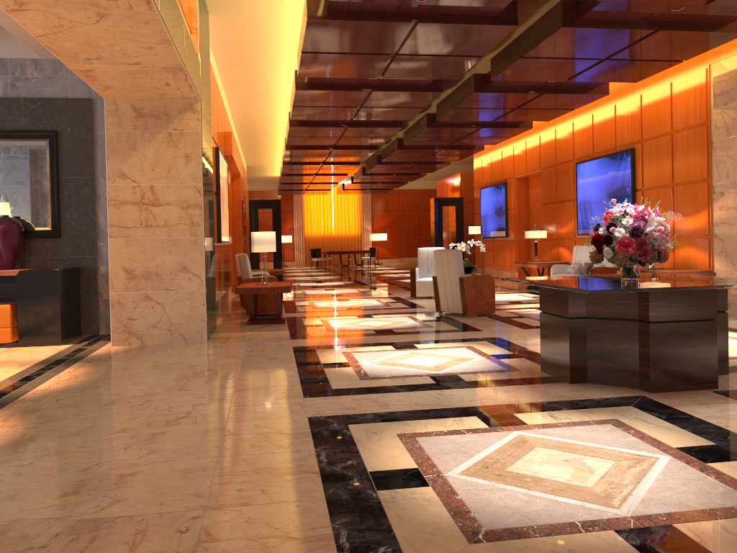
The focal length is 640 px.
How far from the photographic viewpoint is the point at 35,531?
2.48m

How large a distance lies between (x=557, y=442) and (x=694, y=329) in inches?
67.9

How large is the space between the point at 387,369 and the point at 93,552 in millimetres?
3364

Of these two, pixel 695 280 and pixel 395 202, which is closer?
pixel 695 280

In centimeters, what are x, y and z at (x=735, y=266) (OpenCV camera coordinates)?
(493, 20, 855)

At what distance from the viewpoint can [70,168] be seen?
797 cm

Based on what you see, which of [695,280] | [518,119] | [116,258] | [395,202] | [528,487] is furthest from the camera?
[395,202]

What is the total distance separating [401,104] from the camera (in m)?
10.2

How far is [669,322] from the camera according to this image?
175 inches

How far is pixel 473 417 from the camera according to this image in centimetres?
392

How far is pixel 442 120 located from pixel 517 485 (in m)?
9.47

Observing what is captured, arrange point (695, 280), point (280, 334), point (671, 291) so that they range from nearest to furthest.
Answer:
point (671, 291) → point (695, 280) → point (280, 334)

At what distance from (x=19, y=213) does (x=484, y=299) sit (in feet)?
20.2

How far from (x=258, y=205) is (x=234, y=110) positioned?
18.2 feet

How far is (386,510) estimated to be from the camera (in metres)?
2.59

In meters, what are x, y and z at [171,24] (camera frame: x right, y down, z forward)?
(-1.56, -1.79, 5.04)

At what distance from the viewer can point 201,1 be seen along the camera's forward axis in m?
7.56

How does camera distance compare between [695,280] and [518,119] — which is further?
[518,119]

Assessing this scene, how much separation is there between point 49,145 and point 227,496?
6.57 m

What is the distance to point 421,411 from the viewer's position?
409cm

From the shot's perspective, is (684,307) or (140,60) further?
(140,60)

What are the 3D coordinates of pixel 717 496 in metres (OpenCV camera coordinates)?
(1.45, 1.02, 2.66)

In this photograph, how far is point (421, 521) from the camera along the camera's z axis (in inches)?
97.8
